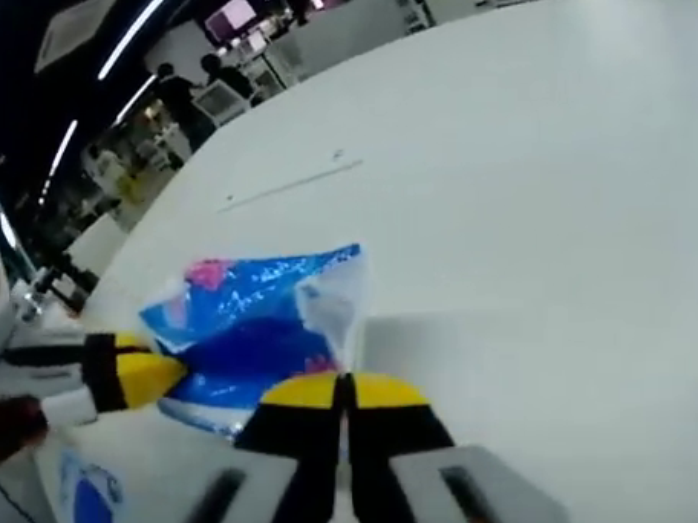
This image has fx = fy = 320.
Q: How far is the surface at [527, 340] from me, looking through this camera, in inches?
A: 5.7
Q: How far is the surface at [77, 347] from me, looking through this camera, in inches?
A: 5.4
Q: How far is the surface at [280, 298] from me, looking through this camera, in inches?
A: 5.7
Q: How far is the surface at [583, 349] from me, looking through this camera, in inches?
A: 4.9
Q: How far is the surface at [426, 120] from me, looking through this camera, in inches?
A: 13.3
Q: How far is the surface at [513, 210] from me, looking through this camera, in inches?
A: 7.9
